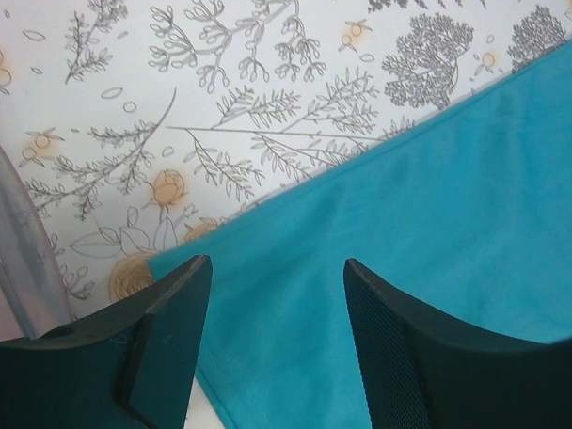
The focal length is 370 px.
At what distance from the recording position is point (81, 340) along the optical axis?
0.065 m

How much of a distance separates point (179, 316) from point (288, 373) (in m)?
0.140

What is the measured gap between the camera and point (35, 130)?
18.6 centimetres

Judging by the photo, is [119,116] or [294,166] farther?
[294,166]

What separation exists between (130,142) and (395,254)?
17.2cm

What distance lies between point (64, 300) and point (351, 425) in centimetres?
18.9

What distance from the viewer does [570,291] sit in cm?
27.2

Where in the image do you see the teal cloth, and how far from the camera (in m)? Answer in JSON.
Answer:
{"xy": [436, 226], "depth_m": 0.243}

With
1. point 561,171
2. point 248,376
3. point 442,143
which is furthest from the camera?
point 561,171

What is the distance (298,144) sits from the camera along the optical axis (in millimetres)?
220

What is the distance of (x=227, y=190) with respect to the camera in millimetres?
211

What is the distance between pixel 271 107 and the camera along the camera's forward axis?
215 mm

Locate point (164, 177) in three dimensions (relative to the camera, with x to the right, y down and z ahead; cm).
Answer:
(-6.7, -2.1, 20.3)

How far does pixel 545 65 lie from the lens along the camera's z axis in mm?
257

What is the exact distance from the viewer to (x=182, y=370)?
0.108 meters

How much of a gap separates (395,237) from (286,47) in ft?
0.437

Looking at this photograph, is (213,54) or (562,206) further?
(562,206)

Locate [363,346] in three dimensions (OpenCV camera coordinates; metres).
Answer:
(0.024, 0.040, 0.112)
